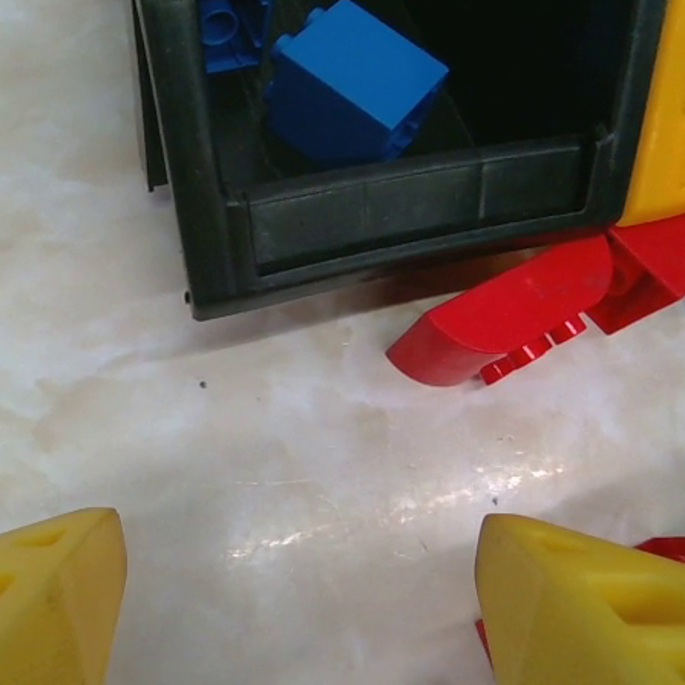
Which way must the red curved lego at 495,328 move to reach the blue lego at 353,91, left or right? Answer: left
For avoiding the black bin at 546,34, which lateral direction is correct for the gripper? Answer: left
In the camera frame, which vertical direction should the end effector take to move away from the black bin at 546,34: up or down? Answer: down
To reach the red curved lego at 495,328, which vertical direction in the picture must the blue lego at 353,91 travel? Answer: down
